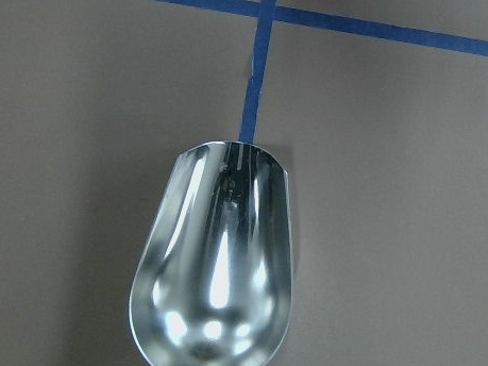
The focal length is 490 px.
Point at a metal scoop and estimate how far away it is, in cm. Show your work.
Location: (209, 302)
Edge pixels: (136, 272), (291, 272)
Span in the image = 291 - 136 = 155 px
Actual span ≈ 9.6 cm
Depth = focal length × actual span / span in the image = 490 × 9.6 / 155 = 30.3 cm
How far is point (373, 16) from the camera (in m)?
0.331
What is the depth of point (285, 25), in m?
0.330
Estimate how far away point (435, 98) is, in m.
0.334
